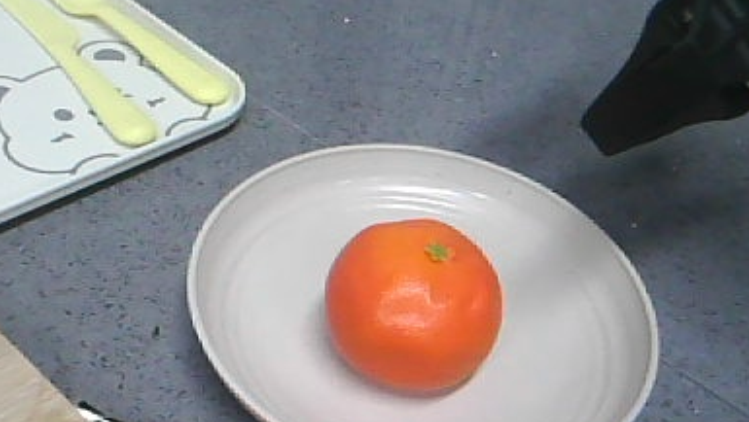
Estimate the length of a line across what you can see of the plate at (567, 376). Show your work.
Physical size: about 19.6 cm
Edge pixels: (192, 248), (654, 374)
Apparent size = sqrt((654 - 192)^2 + (374 - 248)^2) = 479 px
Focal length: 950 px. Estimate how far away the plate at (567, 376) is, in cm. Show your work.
Distance from the camera = focal length * physical size / apparent size = 950 * 19.6 / 479 = 38.9 cm
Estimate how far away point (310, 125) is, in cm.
52.5
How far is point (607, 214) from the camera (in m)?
0.50
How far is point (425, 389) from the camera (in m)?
0.38
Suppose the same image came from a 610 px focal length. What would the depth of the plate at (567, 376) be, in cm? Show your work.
Distance from the camera = focal length * physical size / apparent size = 610 * 19.6 / 479 = 25.0 cm
